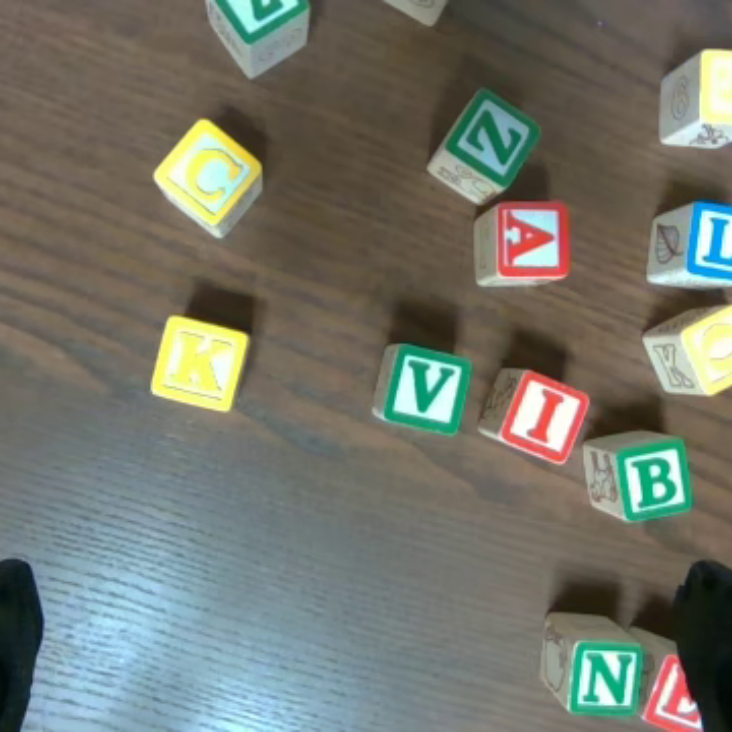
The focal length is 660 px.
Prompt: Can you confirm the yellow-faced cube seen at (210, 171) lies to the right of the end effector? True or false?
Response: false

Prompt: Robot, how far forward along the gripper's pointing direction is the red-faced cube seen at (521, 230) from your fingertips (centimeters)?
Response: Approximately 18.3 centimeters.

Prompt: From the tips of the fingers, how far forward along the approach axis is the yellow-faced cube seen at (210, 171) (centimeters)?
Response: That'd be 17.9 centimeters.

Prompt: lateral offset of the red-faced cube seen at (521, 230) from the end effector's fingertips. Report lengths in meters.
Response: About 0.066 meters to the right.

